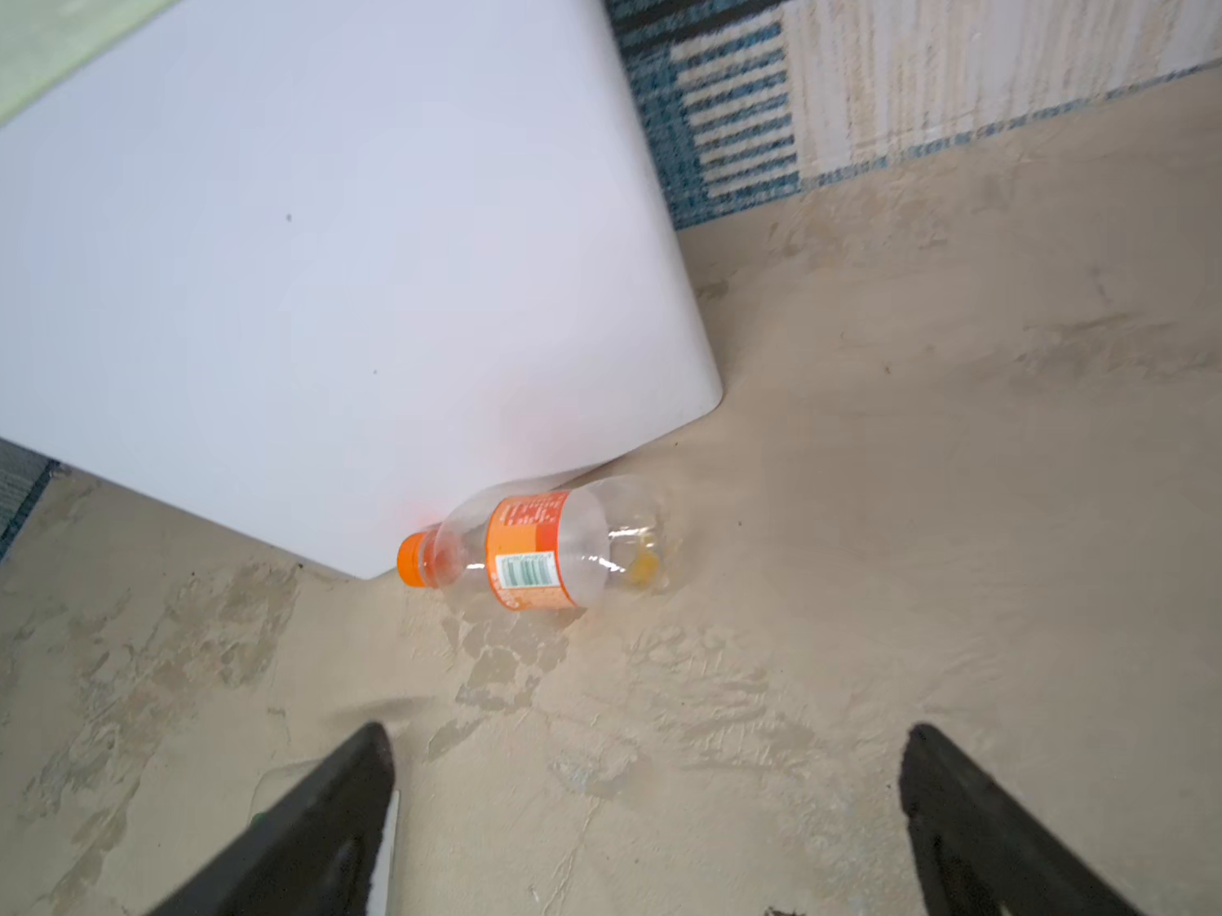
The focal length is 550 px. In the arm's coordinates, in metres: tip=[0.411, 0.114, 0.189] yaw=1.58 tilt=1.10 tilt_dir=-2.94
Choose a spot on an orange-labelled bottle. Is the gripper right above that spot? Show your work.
Orange-labelled bottle: at (543, 551)
Spot straight below the gripper: (786, 820)
Gap right in the picture ≈ -0.090 m
Gap up in the picture ≈ 0.100 m
Picture right, in the arm's axes = (cos(yaw), sin(yaw)) = (cos(1.58), sin(1.58)) = (-0.009, 1.000)
Picture up, in the arm's axes = (-sin(yaw), cos(yaw)) = (-1.000, -0.009)
Move = gap right × picture right + gap up × picture up = -0.090 × (-0.009, 1.000) + 0.100 × (-1.000, -0.009) = (-0.099, -0.091) m
Target = tip + move = (0.411, 0.114) + (-0.099, -0.091) = (0.312, 0.023) m
Distance to move = √((-0.099)² + (-0.091)²) = 0.134 m
Lined up (within 0.02 m)? 0.134 ≥ 0.02, so no
